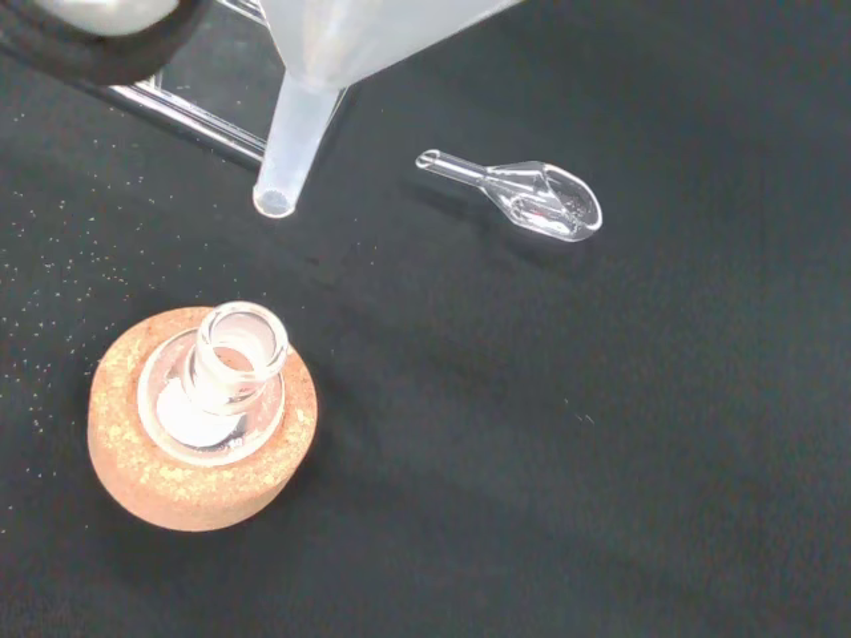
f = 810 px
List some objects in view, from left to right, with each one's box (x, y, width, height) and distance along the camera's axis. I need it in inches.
round cork ring: [88, 307, 230, 225], 10.7 in
clear glass flask: [137, 302, 152, 165], 10.4 in
clear glass scoop: [416, 150, 186, 92], 17.3 in

